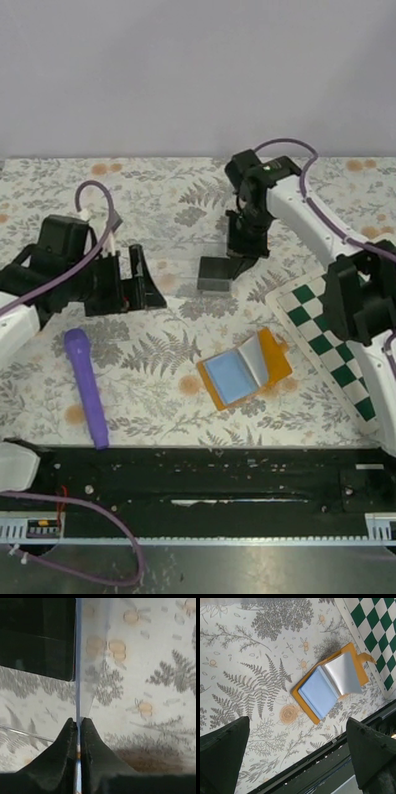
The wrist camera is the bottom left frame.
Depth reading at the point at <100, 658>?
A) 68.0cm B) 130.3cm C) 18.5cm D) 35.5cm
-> C
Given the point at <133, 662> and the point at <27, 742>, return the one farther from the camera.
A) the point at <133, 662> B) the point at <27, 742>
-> B
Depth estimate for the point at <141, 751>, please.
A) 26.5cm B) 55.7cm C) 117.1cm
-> A
